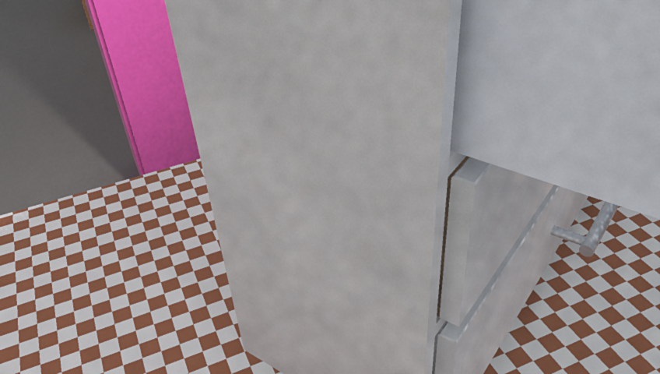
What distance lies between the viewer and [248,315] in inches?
18.13

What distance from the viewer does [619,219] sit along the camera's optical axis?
0.595 metres

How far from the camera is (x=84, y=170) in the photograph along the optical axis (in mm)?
1784

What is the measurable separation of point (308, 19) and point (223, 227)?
184 mm

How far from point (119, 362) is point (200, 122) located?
0.243 m

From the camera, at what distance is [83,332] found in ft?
1.713

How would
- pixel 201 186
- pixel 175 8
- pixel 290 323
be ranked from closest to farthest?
pixel 175 8
pixel 290 323
pixel 201 186

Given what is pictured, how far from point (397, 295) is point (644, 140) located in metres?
0.156

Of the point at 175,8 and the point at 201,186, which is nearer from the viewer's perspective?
the point at 175,8

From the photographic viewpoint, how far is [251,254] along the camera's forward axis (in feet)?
1.340

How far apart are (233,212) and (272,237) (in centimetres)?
3.3

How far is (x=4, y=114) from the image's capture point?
2062mm

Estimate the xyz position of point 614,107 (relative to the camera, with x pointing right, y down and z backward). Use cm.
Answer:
(10.5, -2.9, -22.7)

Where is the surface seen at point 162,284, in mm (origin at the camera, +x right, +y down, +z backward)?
(-152, 89, -560)

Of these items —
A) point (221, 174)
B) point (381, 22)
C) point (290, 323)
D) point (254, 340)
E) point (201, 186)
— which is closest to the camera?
point (381, 22)

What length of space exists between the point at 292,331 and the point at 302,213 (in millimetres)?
121

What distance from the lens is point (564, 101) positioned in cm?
23.7

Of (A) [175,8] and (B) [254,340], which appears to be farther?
(B) [254,340]

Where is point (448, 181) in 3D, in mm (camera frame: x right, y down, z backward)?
(86, -4, -447)

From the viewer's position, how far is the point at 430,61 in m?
0.242

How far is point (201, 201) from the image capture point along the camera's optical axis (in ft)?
2.136

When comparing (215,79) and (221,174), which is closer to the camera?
(215,79)

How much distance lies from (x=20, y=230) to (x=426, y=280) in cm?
48.2
